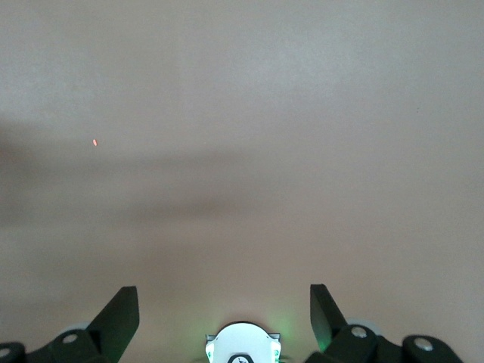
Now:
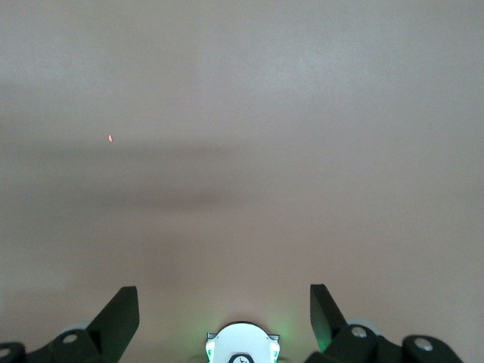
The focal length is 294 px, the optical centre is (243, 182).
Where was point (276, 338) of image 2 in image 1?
[277, 336]
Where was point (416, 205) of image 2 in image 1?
[411, 192]
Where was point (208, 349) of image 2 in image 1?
[208, 351]
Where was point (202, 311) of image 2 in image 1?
[200, 313]
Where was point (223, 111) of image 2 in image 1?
[206, 108]
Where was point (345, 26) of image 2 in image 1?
[324, 12]
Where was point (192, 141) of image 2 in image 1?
[177, 140]
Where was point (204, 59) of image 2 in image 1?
[183, 56]
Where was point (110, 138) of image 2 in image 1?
[94, 143]
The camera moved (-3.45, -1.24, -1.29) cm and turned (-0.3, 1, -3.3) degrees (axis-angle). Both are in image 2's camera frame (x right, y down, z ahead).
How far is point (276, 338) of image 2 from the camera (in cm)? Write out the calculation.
Match in image 1: (277, 336)
Lens distortion: small
Corrected for the turn = (277, 336) rotated by (0.3, -1, 3.3) degrees = (263, 335)
Parallax in x = 263 − 276 = -13 px
Pixels from centre = 263 − 243 = 20 px
Depth = (focal length × move right − pixels from centre × move ahead) ÷ parallax = (294 × (-3.45) − 20 × (-1.29)) ÷ (-13) = (-1014.3 − (-25.8)) ÷ (-13) = -988.5 ÷ (-13) = 76.0 cm
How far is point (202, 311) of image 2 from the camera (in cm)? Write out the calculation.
Match in image 1: (200, 313)
Lens distortion: small
Corrected for the turn = (200, 313) rotated by (0.3, -1, 3.3) degrees = (187, 309)
Parallax in x = 187 − 202 = -15 px
Pixels from centre = 187 − 243 = -56 px
Depth = (focal length × move right − pixels from centre × move ahead) ÷ parallax = (294 × (-3.45) − (-56) × (-1.29)) ÷ (-15) = (-1014.3 − 72.24) ÷ (-15) = -1086.54 ÷ (-15) = 72.4 cm
